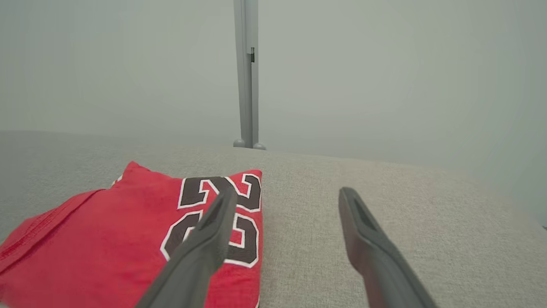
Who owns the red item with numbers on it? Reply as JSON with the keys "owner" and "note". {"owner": null, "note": "The photo can't show who owns it."}
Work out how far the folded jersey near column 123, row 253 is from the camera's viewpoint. 18.5 cm.
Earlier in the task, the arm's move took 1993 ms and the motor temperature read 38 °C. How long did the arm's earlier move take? 1993 ms
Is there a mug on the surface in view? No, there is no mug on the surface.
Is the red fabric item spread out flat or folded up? Folded up
